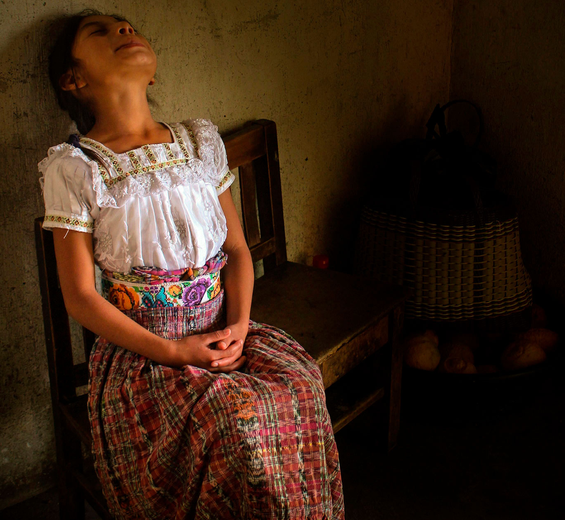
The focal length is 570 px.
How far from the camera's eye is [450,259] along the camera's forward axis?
2.11 meters

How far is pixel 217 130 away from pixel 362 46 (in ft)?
3.16

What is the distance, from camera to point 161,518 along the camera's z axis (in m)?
1.17

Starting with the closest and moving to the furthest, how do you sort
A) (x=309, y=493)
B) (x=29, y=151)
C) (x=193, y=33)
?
(x=309, y=493), (x=29, y=151), (x=193, y=33)

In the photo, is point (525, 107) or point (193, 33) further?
point (525, 107)

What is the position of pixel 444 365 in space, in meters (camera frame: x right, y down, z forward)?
(0.58, 0.38, 2.05)

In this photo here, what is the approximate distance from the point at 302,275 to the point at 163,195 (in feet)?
2.37

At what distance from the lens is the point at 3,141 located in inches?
54.6

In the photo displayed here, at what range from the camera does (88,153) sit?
4.15 ft

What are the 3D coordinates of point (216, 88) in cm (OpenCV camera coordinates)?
(-21, -54, 180)

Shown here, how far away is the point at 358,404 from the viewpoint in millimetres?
1740

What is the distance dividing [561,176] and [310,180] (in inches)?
43.3

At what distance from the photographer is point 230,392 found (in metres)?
1.14

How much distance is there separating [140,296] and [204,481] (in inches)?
17.4

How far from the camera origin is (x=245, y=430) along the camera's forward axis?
1098 mm

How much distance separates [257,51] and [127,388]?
3.97ft

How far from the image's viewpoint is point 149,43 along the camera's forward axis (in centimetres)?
158

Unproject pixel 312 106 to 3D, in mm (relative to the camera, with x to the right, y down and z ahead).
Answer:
(114, -577, 2142)

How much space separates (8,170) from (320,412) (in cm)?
96

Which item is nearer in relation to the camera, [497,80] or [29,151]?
[29,151]

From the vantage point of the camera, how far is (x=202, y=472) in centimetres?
112

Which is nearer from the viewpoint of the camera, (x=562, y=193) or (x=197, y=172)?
(x=197, y=172)

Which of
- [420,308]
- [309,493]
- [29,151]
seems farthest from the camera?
[420,308]
